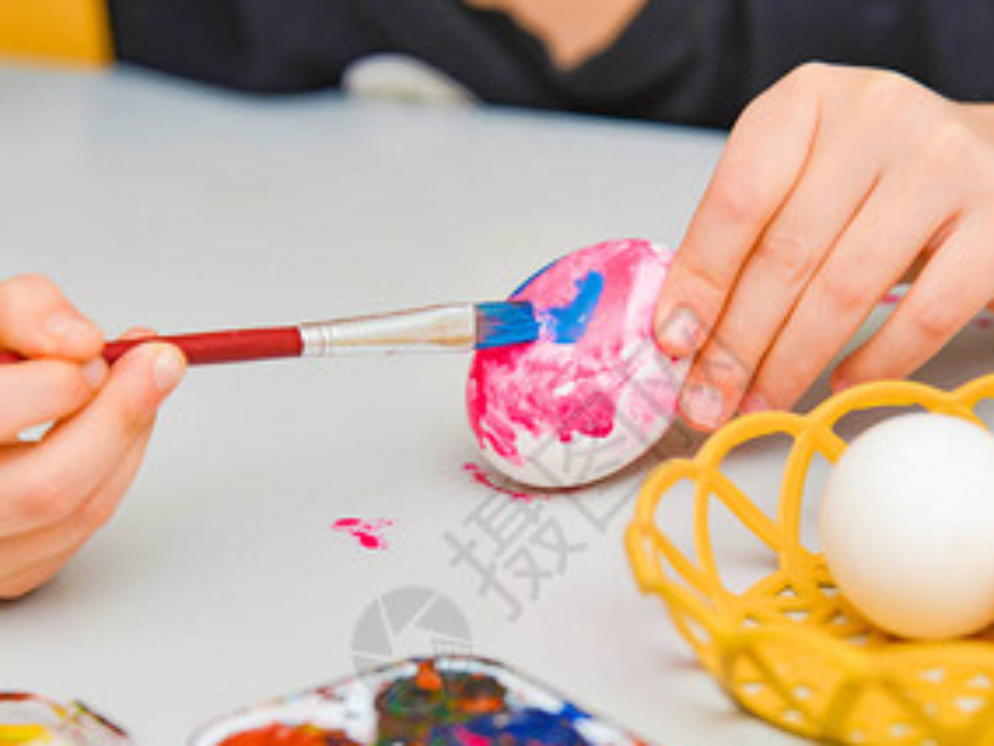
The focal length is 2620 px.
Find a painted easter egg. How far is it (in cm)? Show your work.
Pixel: (579, 373)
Edge pixels: (523, 481), (645, 243)
Span in the image = √((645 - 523)² + (481 - 243)²) = 267 px
True span ≈ 5.8 cm
Depth = focal length · true span / span in the image = 2620 · 5.8 / 267 = 56.9 cm
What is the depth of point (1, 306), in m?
0.507
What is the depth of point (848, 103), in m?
0.577
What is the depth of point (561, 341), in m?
0.569
